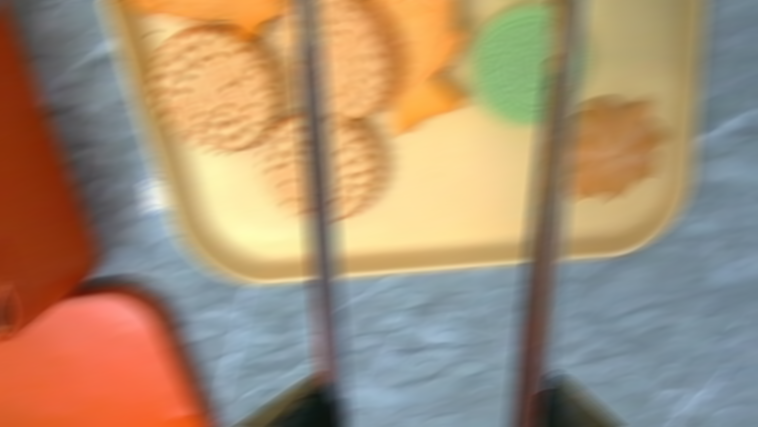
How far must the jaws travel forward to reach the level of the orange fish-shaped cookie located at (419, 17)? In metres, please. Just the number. 0.148
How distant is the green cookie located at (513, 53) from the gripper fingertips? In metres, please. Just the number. 0.154
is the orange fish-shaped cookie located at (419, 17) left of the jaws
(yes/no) Yes.
